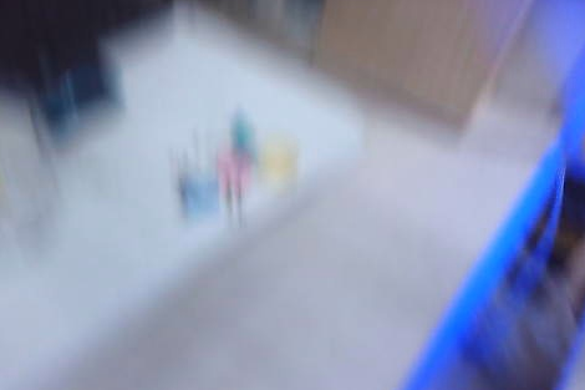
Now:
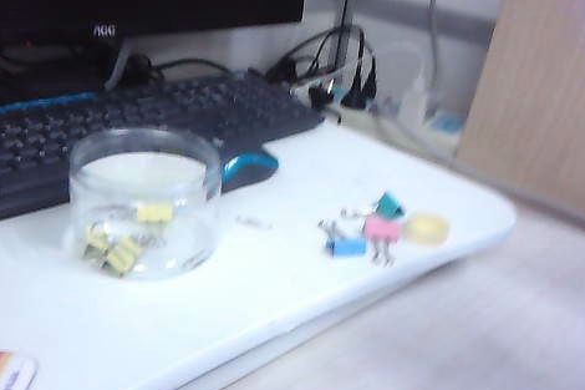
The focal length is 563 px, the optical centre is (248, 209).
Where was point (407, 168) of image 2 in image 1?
[262, 75]
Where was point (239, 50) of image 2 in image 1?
out of view
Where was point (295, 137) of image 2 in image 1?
[144, 42]
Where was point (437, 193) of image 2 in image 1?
[291, 105]
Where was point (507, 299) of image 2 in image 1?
[355, 205]
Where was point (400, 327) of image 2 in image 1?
[257, 250]
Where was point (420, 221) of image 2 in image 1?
[272, 146]
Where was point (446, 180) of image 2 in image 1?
[300, 86]
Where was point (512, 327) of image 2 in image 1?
[358, 235]
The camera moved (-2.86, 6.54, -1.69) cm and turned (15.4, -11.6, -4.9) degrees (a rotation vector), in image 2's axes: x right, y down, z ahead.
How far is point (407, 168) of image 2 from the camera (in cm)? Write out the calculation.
Same point in image 1: (262, 75)
Lens distortion: small
Corrected for the turn = (262, 75) rotated by (-15.4, 11.6, 4.9) degrees = (382, 234)
Parallax in y = 234 - 168 = 66 px
Pixels from centre = 234 - 209 = 25 px
Depth = (focal length * move down - pixels from centre * move ahead) / parallax = (563 * 6.54 - 25 * (-1.69)) / 66 = (3682.02 - (-42.25)) / 66 = 3724.27 / 66 = 56.4 cm
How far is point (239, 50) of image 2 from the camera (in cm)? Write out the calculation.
Same point in image 1: out of view, so can't triangulate
Depth by eye ≈ 81.8 cm
